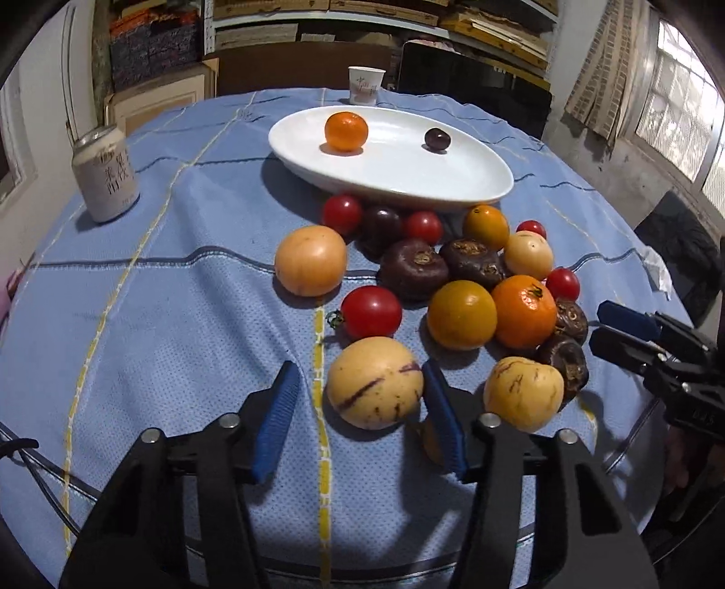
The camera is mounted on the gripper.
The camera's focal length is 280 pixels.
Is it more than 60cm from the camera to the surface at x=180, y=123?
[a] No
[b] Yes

a

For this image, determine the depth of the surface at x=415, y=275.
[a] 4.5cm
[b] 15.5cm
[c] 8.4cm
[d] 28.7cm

b

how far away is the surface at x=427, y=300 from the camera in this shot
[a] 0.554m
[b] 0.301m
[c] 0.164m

c

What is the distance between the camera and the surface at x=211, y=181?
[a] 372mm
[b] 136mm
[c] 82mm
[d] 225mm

d

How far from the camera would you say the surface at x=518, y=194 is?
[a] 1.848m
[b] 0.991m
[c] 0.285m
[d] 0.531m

c

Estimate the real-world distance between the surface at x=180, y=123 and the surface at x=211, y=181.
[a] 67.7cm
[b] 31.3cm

b

